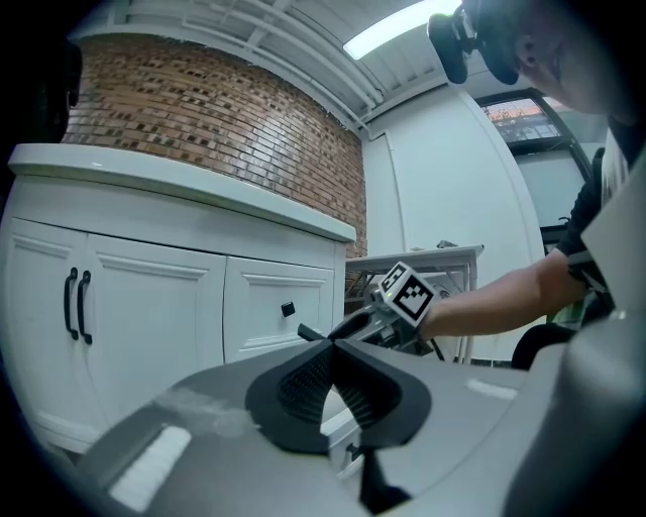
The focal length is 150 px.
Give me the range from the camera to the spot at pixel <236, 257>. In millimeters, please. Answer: Roughly 283 mm from the viewpoint.
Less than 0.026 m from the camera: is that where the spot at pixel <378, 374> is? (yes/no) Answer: No
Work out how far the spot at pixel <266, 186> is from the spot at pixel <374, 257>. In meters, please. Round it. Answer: Around 0.71 m, point to point.
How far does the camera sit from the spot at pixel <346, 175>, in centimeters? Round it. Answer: Around 130 cm.
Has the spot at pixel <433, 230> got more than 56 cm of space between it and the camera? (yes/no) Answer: Yes
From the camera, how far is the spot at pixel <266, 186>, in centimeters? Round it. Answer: 80 cm, roughly.
